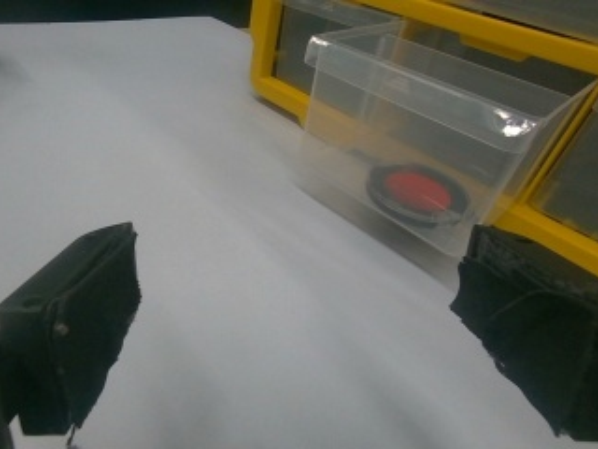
Input: Which would use up more space in a suitcase: the red disc or the organiser located at [432, 113]? Return JSON.
Output: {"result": "the organiser"}
Input: Two boxes are each made to snugly fit one item, the organiser located at [432, 113] or the red disc. Which box is made for the organiser located at [432, 113], the bigger box or the smaller box? Return JSON.
Output: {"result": "the bigger box"}
Input: With col = int(2 * x / width), which index would the organiser located at [432, 113] get, column 1 or column 0? Return JSON.
Output: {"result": "column 1"}
Input: If I flick the red disc sideways toward whichever left-or-right border of the image is closest, does it go left or right? Return JSON.
Output: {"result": "right"}
